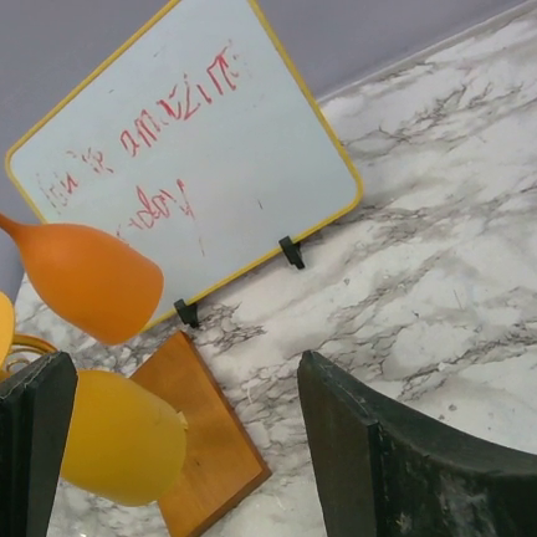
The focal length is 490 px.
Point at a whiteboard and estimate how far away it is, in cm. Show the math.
Pixel: (194, 149)
Endpoints: (112, 56), (242, 272)
Size in pixels = √((242 - 112)² + (272 - 56)²) = 252 px
Actual size ≈ 27.7 cm
Distance = focal length · actual size / size in pixels = 490 · 27.7 / 252 = 53.9 cm
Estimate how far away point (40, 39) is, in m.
0.629
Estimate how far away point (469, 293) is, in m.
0.433
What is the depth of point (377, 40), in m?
0.598
